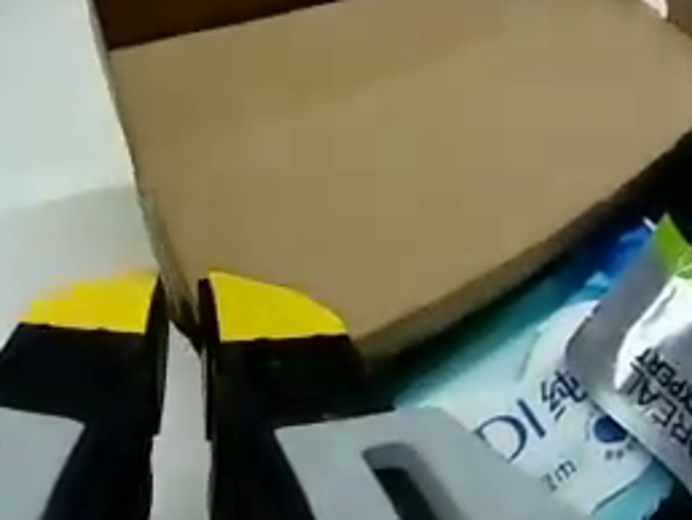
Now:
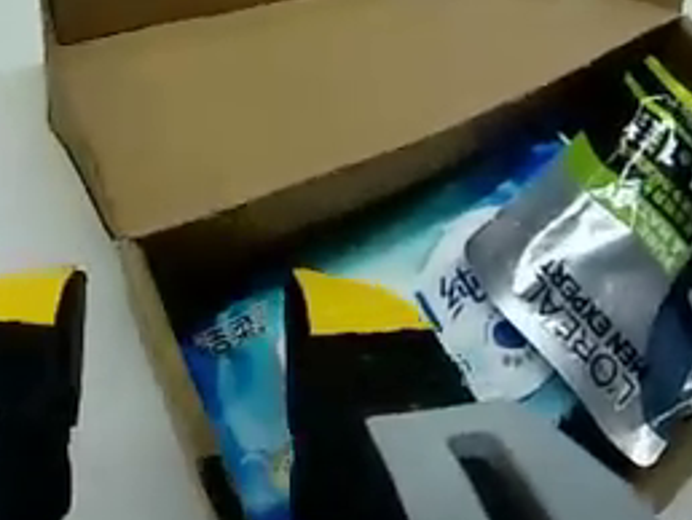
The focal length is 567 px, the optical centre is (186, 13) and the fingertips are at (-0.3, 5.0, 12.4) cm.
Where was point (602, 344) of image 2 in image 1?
out of view
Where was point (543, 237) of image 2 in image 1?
[638, 328]
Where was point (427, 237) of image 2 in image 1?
[523, 340]
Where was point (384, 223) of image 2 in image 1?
[481, 329]
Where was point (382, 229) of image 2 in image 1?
[478, 335]
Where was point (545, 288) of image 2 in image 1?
[642, 378]
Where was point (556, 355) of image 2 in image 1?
[656, 441]
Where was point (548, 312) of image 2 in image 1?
[647, 401]
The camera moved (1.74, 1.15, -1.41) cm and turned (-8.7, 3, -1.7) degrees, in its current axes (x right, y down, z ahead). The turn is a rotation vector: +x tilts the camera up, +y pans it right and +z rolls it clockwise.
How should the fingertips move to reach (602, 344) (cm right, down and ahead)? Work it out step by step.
Match in image 1: out of view, so can't triangulate
Depth ≈ 12.8 cm
Right of the camera ≈ 14.1 cm
Down from the camera ≈ 11.2 cm
Offset = (right, down, depth) - fingertips = (14.1, 11.2, 12.8) - (-0.3, 5.0, 12.4) = (14.4, 6.2, 0.4) cm
Between the fingers? no
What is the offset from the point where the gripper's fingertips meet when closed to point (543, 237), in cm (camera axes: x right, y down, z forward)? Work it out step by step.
Match in image 1: (638, 328)
Lens distortion: too large to triangulate
Depth ≈ 16.3 cm
Right of the camera ≈ 12.8 cm
Down from the camera ≈ 8.1 cm
Offset = (right, down, depth) - fingertips = (12.8, 8.1, 16.3) - (-0.3, 5.0, 12.4) = (13.1, 3.1, 3.9) cm
Between the fingers? no
